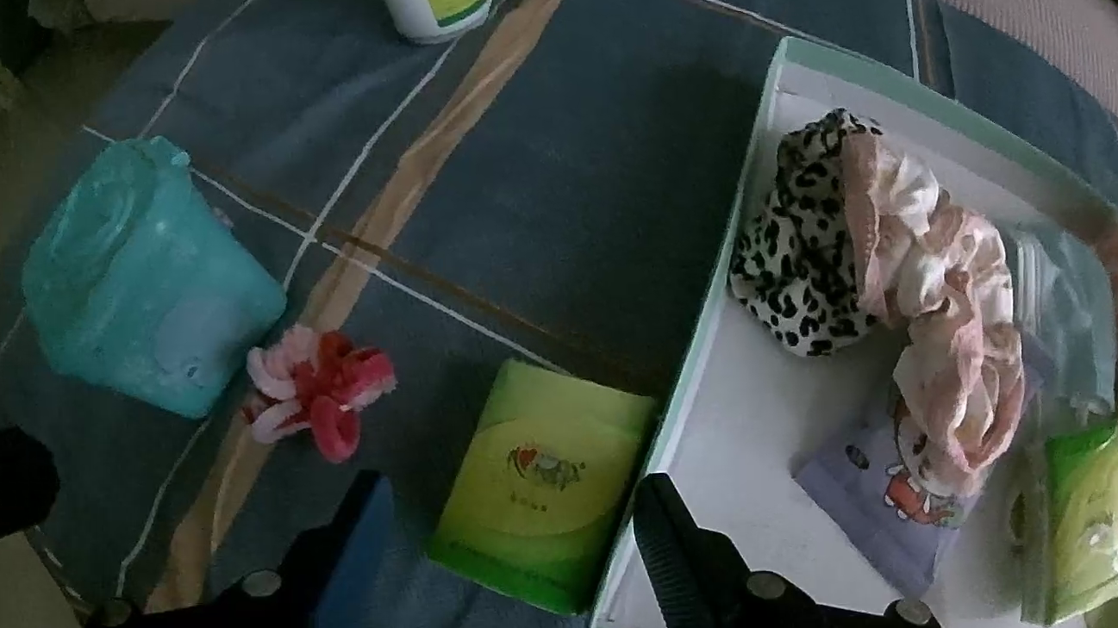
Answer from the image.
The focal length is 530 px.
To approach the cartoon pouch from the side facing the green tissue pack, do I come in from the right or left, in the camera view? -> Left.
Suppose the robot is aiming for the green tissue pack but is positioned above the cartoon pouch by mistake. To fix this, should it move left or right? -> Left.
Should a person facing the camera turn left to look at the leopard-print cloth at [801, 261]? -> Yes.
